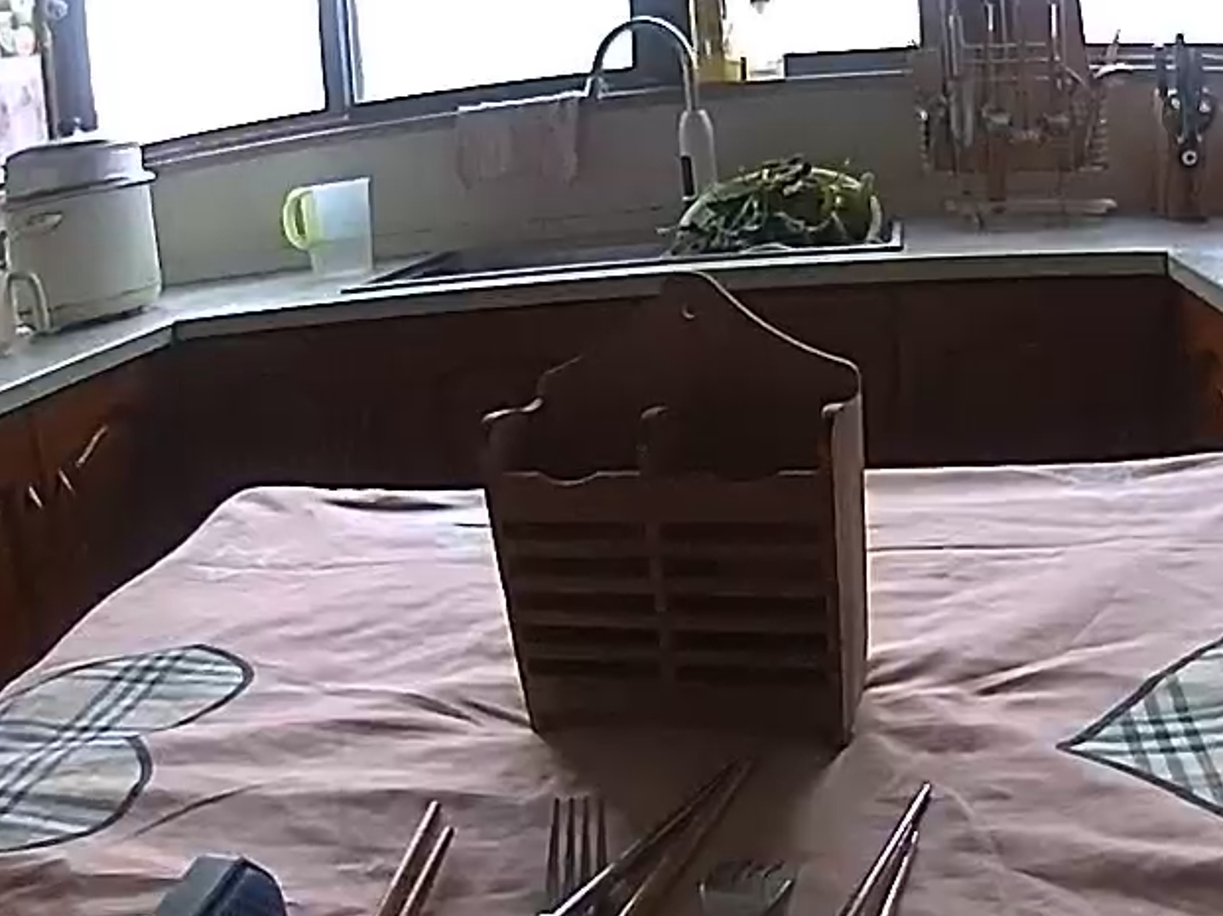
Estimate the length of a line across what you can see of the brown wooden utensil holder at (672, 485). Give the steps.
Actual size: about 18.8 cm
Opposite edges: (676, 278), (676, 723)
Size in pixels = 723 - 278 = 445 px
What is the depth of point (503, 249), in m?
2.05
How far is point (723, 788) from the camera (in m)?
0.46
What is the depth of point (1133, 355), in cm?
151.1
